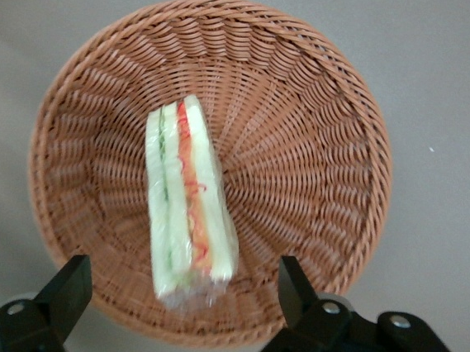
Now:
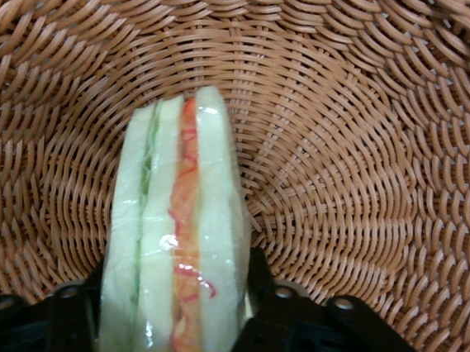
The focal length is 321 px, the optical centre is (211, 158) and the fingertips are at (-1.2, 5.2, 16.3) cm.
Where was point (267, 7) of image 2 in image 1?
[218, 49]
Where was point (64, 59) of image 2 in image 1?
[105, 89]
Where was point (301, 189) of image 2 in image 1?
[249, 153]
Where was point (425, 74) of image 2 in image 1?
[309, 80]
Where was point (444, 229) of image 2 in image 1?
[341, 170]
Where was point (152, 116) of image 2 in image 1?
[160, 114]
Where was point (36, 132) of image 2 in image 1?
[89, 133]
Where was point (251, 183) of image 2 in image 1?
[219, 152]
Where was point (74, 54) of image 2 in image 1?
[110, 85]
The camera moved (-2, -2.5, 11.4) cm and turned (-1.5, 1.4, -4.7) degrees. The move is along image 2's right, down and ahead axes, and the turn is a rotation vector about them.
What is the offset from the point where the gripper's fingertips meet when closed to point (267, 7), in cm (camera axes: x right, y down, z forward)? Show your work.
Same point in image 1: (218, 49)
Lens distortion: small
Corrected for the turn = (218, 49) rotated by (1.5, -1.4, 4.7) degrees = (220, 40)
Disparity in x = 220 - 267 = -47 px
Pixels from centre = 220 - 211 = 9 px
Depth = (focal length * move right - pixels from centre * move ahead) / disparity = (321 * (-2) - 9 * 11.4) / (-47) = (-642 - 102.6) / (-47) = -744.6 / (-47) = 15.8 cm
Right of the camera = (x - centre x) * depth / focal length = (267 - 211) * 15.8 / 321 = 2.8 cm
Down from the camera = (y - centre y) * depth / focal length = (7 - 158) * 15.8 / 321 = -7.4 cm
Offset = (right, down, depth) - fingertips = (2.8, -7.4, 15.8) - (-1.2, 5.2, 16.3) = (4.0, -12.6, -0.5) cm
If I closed now, would that point be between the fingertips? no
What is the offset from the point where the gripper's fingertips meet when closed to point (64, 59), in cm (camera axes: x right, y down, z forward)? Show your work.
Same point in image 1: (105, 89)
Lens distortion: small
Corrected for the turn = (105, 89) rotated by (1.5, -1.4, 4.7) degrees = (102, 71)
Disparity in x = 102 - 64 = 38 px
Pixels from centre = 102 - 211 = -109 px
Depth = (focal length * move right - pixels from centre * move ahead) / disparity = (321 * (-2) - (-109) * 11.4) / 38 = (-642 - (-1242.6)) / 38 = 600.6 / 38 = 15.8 cm
Right of the camera = (x - centre x) * depth / focal length = (64 - 211) * 15.8 / 321 = -7.2 cm
Down from the camera = (y - centre y) * depth / focal length = (59 - 158) * 15.8 / 321 = -4.9 cm
Offset = (right, down, depth) - fingertips = (-7.2, -4.9, 15.8) - (-1.2, 5.2, 16.3) = (-6.0, -10.1, -0.5) cm
If I closed now, would that point be between the fingertips? no
